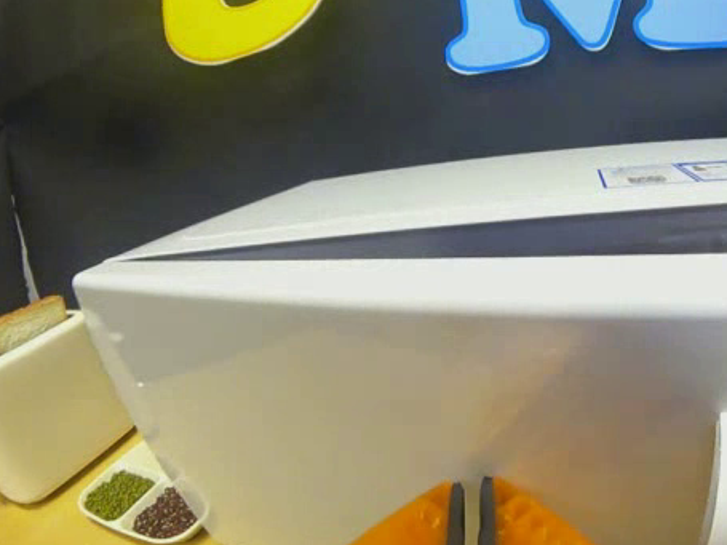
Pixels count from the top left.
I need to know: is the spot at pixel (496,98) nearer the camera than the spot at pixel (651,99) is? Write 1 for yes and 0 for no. 0
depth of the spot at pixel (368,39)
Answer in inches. I'd say 21.2 in.
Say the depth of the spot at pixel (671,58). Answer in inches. The depth is 16.2 in.
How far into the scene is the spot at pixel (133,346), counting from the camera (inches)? It's 9.0 in away.
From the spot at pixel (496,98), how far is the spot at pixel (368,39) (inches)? 6.6 in or so.
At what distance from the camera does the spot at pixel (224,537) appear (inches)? The depth is 11.7 in.
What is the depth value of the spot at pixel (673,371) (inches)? About 3.9 in from the camera.
